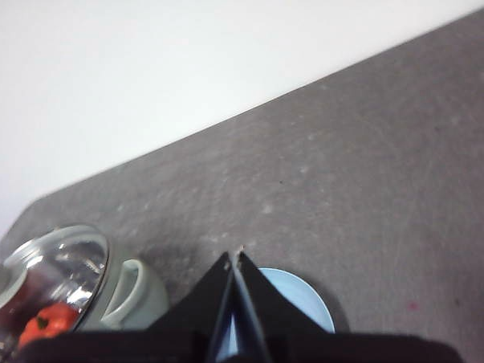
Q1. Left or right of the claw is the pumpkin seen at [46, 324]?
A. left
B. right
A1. A

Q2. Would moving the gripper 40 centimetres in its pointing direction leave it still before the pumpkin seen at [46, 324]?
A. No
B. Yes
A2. A

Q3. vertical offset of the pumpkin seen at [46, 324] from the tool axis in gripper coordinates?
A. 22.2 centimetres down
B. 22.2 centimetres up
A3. A

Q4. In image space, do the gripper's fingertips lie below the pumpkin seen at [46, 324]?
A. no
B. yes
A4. A

